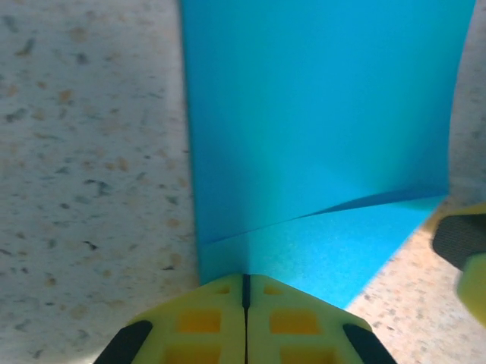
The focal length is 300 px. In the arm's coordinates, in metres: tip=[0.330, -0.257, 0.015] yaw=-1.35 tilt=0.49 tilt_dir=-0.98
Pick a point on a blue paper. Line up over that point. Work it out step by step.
Blue paper: pixel (321, 98)
Where the gripper would land: (242, 283)
Error right in the picture ≈ 0.026 m
Error up in the picture ≈ 0.058 m
Picture right, in the arm's axes = (cos(yaw), sin(yaw)) = (cos(-1.35), sin(-1.35)) = (0.219, -0.976)
Picture up, in the arm's axes = (-sin(yaw), cos(yaw)) = (0.976, 0.219)
Move = error right × picture right + error up × picture up = 0.026 × (0.219, -0.976) + 0.058 × (0.976, 0.219) = (0.062, -0.013) m
Target = tip + move = (0.330, -0.257) + (0.062, -0.013) = (0.392, -0.270) m
Length of the move = √(0.062² + (-0.013)²) = 0.063 m
Lined up already (within 0.02 m)? 0.063 ≥ 0.02, so no
